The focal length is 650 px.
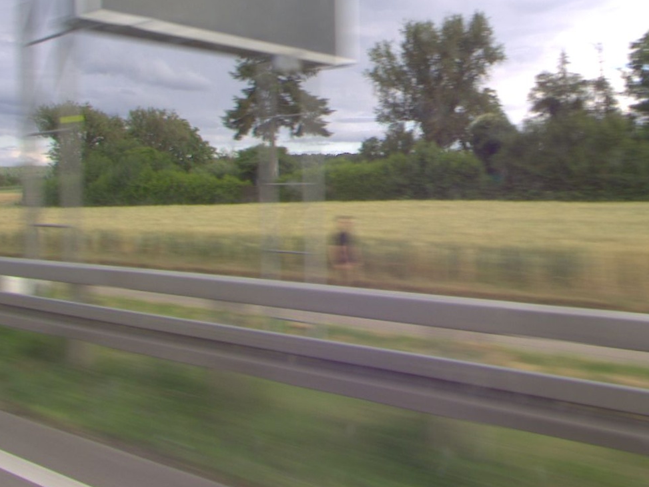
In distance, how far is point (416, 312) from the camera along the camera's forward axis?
13230mm

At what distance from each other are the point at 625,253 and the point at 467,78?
4411 cm

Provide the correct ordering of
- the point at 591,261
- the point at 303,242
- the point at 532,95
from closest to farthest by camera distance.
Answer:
the point at 591,261
the point at 303,242
the point at 532,95

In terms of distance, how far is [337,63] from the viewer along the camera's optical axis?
29.7ft

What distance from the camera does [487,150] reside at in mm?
46358

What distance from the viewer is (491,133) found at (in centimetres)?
4512

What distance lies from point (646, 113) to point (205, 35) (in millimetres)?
38104

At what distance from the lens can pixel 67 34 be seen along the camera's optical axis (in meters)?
7.45

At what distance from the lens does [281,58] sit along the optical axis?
8.90 meters

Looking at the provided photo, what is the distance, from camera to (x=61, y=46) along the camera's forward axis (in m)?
7.49

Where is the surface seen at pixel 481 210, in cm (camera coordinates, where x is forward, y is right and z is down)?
(2650, 648, -128)

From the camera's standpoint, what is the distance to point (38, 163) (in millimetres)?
8457

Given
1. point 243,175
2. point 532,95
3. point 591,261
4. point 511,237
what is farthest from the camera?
point 243,175

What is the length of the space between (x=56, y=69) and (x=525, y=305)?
9.05 meters

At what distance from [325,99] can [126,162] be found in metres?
21.0

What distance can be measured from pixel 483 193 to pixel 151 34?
32.4 meters

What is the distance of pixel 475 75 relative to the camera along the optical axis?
53748 millimetres

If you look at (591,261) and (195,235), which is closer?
(591,261)

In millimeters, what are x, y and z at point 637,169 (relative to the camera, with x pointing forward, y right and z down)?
(32480, 16632, -3713)

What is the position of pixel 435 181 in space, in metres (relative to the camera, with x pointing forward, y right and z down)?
(40.43, 6.97, -3.72)

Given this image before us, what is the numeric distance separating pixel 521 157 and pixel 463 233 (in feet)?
71.1

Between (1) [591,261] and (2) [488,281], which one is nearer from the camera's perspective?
(1) [591,261]

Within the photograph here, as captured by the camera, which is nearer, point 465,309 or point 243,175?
point 465,309
